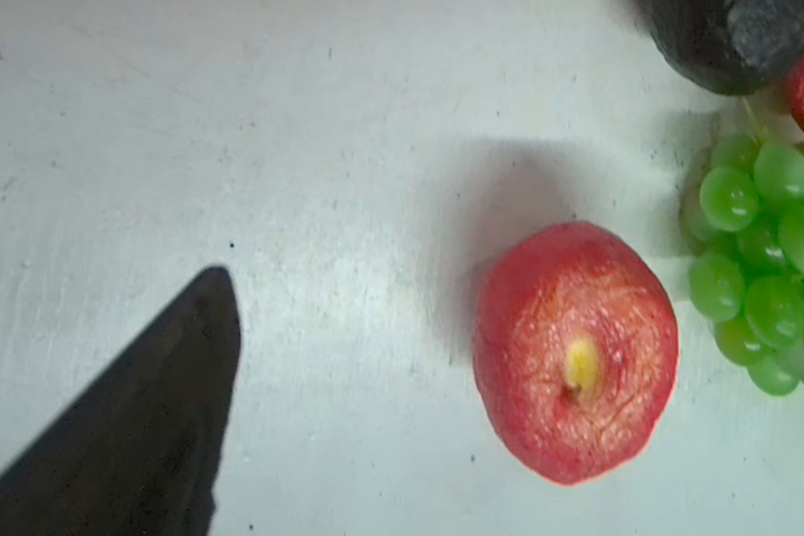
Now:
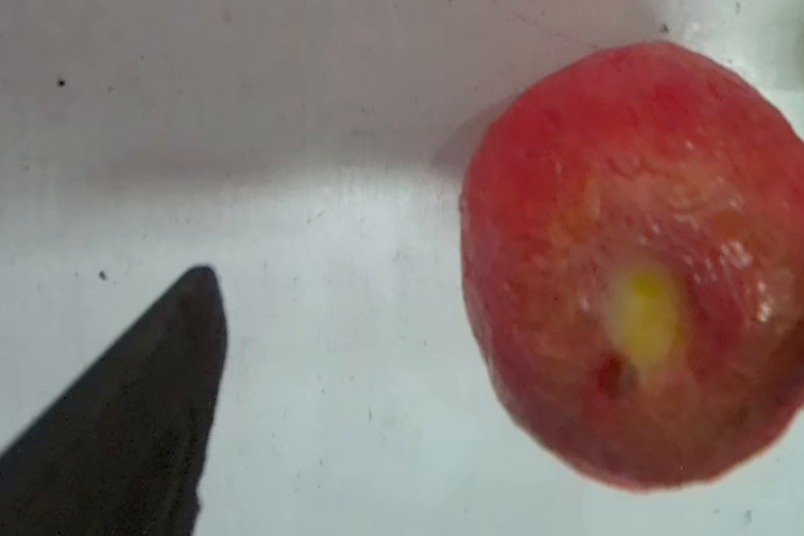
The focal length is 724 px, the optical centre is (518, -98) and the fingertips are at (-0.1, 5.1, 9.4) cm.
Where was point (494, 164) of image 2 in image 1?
[502, 281]
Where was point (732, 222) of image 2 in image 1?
[624, 308]
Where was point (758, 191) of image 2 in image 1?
[638, 300]
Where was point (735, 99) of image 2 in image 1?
[623, 250]
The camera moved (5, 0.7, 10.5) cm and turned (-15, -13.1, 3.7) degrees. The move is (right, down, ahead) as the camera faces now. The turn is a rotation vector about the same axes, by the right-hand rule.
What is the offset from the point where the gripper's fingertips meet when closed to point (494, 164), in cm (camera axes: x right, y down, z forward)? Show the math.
In image 1: (502, 281)
Lens distortion: small
With the camera's turn undone = (502, 281) rotated by (15, 13.1, -3.7) degrees = (681, 65)
Disparity in x = 681 − 494 = 187 px
Pixels from centre = 681 − 518 = 163 px
Depth = (focal length × move right − pixels from centre × move ahead) / disparity = (724 × 5 − 163 × 10.5) / 187 = (3620 − 1711.5) / 187 = 1908.5 / 187 = 10.2 cm
Right of the camera ≈ -0.3 cm
Down from the camera ≈ 3.4 cm
From the fingertips = (right, down, depth) − fingertips = (-0.3, 3.4, 10.2) − (-0.1, 5.1, 9.4) = (-0.2, -1.7, 0.8) cm
Is that point where the fingertips would close? maybe
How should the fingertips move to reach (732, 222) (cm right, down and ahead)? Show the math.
In image 1: (624, 308)
Lens distortion: small, but non-square pixels can throw off triangulation
Depth ≈ 9.2 cm
Right of the camera ≈ 2.7 cm
Down from the camera ≈ 3.8 cm
From the fingertips = (right, down, depth) − fingertips = (2.7, 3.8, 9.2) − (-0.1, 5.1, 9.4) = (2.8, -1.3, -0.2) cm
Is that point where the fingertips would close? maybe
